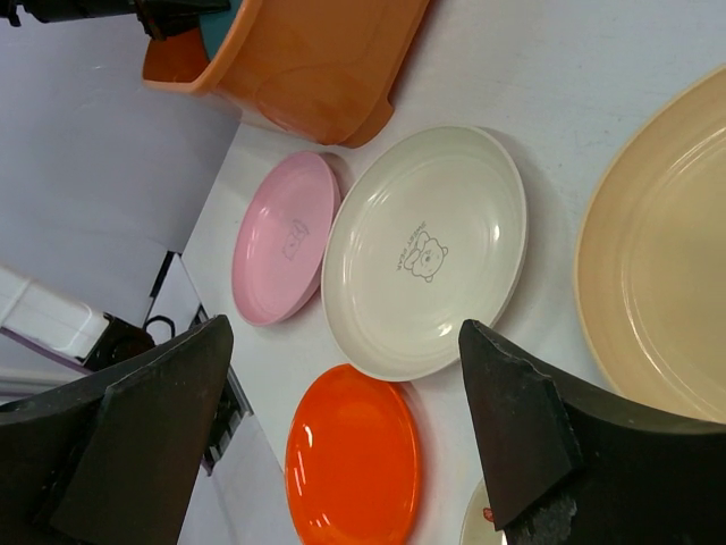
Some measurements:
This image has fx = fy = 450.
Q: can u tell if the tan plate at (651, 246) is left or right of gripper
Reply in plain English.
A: Right, that's it.
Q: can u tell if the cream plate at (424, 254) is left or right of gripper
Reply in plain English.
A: Right, that's it.
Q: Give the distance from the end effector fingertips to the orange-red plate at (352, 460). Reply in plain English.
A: 23.5 centimetres, roughly.
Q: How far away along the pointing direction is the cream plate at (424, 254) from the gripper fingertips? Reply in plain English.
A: Roughly 15.4 centimetres.
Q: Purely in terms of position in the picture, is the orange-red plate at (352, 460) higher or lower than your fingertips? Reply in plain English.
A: The orange-red plate at (352, 460) is lower in the picture.
